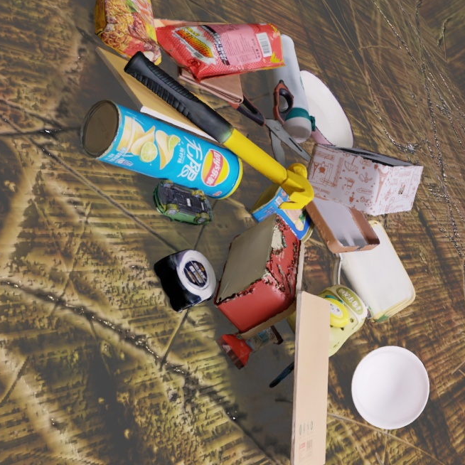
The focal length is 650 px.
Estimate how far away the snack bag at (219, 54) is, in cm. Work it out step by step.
Edge pixels: (159, 45), (282, 45)
Actual size across the line of sight ~ 19.3 cm
Size in the image = 282 - 159 = 123 px
Distance from the camera = focal length * actual size / size in the image = 650 * 19.3 / 123 = 102.0 cm
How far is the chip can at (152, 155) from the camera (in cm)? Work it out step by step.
Edge pixels: (84, 122), (240, 183)
Actual size across the line of sight ~ 20.7 cm
Size in the image = sqrt((240 - 84)**2 + (183 - 122)**2) = 168 px
Distance from the camera = focal length * actual size / size in the image = 650 * 20.7 / 168 = 80.1 cm
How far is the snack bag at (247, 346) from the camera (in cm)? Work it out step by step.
Edge pixels: (226, 355), (273, 326)
Actual size across the line of sight ~ 6.9 cm
Size in the image = sqrt((273 - 226)**2 + (355 - 326)**2) = 55 px
Distance from the camera = focal length * actual size / size in the image = 650 * 6.9 / 55 = 81.5 cm
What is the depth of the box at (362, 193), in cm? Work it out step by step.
Edge pixels: (307, 177), (421, 177)
Actual size across the line of sight ~ 18.1 cm
Size in the image = 421 - 307 = 114 px
Distance from the camera = focal length * actual size / size in the image = 650 * 18.1 / 114 = 103.2 cm
